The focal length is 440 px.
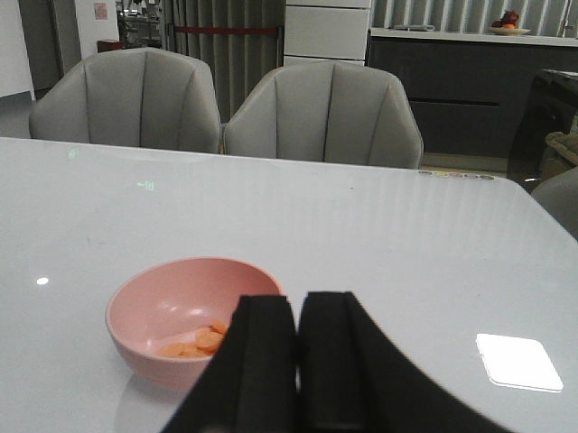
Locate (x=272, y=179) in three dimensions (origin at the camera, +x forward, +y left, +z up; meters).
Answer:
(0.788, 0.025, 0.048)

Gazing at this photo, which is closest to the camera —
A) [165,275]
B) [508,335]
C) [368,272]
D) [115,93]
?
[165,275]

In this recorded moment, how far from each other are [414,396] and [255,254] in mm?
468

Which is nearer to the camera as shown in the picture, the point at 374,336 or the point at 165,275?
the point at 374,336

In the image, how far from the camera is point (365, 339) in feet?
0.297

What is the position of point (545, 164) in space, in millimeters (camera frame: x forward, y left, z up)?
(1581, -911, 147)

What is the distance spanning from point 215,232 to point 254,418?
523mm

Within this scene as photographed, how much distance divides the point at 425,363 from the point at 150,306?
0.238 meters

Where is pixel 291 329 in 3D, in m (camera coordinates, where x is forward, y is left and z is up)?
(0.098, -0.001, -0.027)

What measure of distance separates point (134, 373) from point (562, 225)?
26.56 inches

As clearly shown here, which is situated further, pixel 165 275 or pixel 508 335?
pixel 508 335

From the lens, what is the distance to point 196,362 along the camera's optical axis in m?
0.292

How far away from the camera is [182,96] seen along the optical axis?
3.800ft

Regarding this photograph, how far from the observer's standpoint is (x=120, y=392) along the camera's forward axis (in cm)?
33.5

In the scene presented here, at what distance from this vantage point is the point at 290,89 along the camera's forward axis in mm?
1149

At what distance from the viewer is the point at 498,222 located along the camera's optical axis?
25.91 inches

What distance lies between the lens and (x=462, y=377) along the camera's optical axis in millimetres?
367

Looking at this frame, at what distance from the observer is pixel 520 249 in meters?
0.582

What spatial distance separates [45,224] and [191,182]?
234 mm

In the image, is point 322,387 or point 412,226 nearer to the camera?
point 322,387

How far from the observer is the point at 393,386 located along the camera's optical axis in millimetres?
75

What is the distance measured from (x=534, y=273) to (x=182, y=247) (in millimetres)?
419

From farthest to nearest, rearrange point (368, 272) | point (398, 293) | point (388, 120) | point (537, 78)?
point (537, 78) > point (388, 120) > point (368, 272) > point (398, 293)
